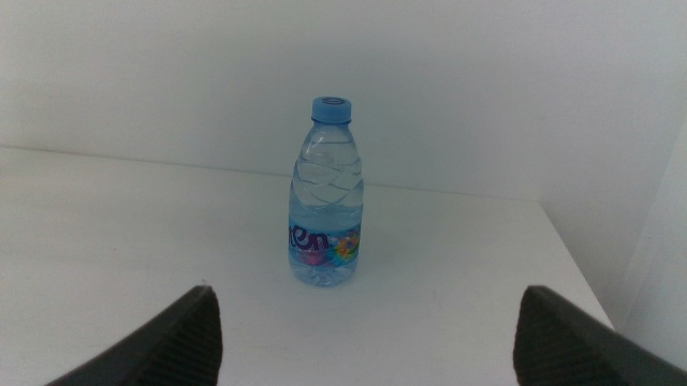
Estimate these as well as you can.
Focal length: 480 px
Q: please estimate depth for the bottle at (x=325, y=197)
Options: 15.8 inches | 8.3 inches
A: 15.8 inches
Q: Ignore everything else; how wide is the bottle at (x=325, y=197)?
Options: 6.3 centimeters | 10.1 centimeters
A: 6.3 centimeters
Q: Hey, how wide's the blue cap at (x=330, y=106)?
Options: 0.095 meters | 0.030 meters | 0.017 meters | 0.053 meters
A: 0.030 meters
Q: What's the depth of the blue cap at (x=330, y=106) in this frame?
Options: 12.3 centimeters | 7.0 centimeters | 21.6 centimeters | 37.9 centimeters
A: 37.9 centimeters
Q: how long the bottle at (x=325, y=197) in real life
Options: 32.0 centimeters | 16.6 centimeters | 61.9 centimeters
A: 16.6 centimeters
